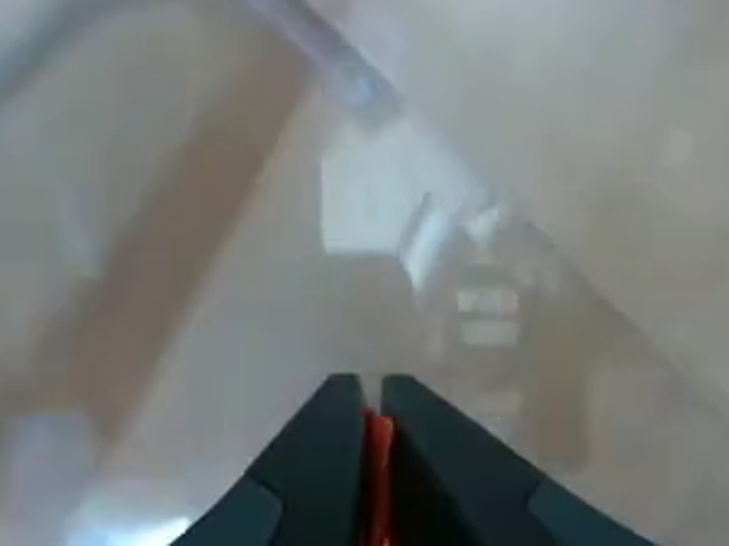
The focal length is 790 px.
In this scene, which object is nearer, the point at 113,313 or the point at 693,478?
the point at 113,313

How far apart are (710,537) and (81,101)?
115mm

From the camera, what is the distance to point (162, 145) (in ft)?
0.342

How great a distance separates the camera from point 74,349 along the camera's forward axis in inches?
4.13

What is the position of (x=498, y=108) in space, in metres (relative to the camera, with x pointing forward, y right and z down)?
(0.113, 0.019, -0.023)

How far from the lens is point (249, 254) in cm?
10.8

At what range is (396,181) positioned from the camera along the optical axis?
0.111 m

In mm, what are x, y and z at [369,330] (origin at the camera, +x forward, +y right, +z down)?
(113, 0, 8)

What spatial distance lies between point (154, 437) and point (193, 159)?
0.128 feet

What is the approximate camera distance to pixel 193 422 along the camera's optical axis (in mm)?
109

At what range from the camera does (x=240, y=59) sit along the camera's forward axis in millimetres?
105

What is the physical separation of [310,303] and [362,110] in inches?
1.09

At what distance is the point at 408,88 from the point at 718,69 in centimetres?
4.7

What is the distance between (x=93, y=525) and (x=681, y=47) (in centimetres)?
10.8

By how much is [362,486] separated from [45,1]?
2.87 inches

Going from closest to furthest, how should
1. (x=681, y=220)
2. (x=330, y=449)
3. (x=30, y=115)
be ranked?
(x=330, y=449), (x=30, y=115), (x=681, y=220)

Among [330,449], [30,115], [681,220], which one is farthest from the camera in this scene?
[681,220]

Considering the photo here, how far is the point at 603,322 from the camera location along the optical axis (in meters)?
0.120

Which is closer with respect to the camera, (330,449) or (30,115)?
(330,449)

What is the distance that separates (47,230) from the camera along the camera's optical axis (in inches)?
4.03

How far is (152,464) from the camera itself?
109 millimetres

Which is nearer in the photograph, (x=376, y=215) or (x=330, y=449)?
(x=330, y=449)

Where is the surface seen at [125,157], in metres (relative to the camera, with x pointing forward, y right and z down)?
(0.103, -0.032, -0.015)
